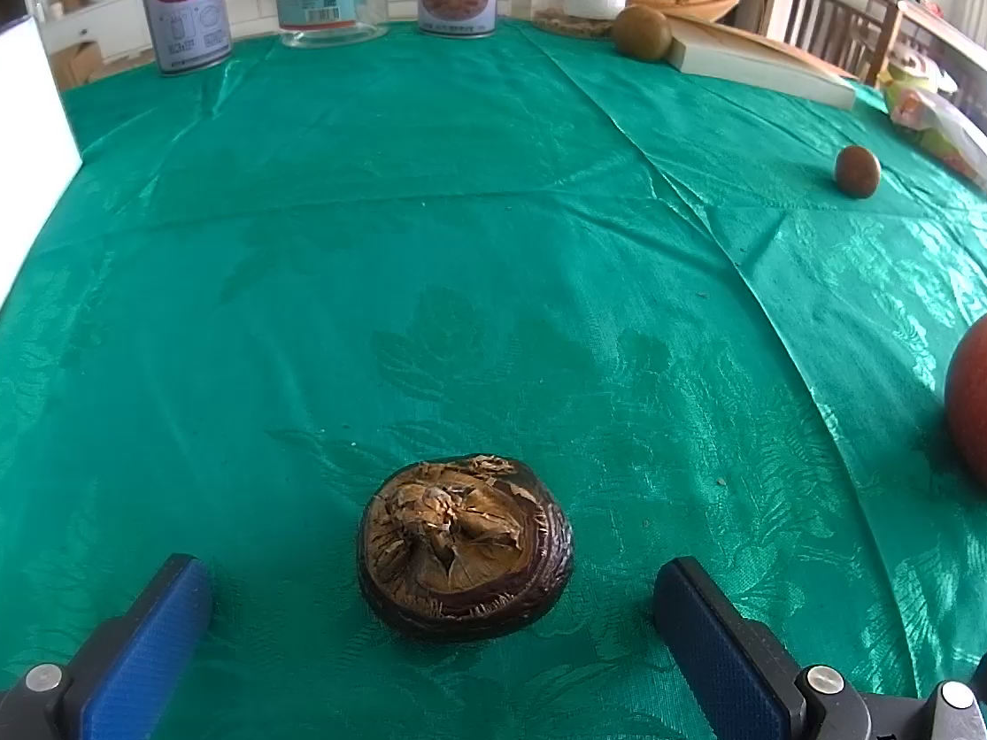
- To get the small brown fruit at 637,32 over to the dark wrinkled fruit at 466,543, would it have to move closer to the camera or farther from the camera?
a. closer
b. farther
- a
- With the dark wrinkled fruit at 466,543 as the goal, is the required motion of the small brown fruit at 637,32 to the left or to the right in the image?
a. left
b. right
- a
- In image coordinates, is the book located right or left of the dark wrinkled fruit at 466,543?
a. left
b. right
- b
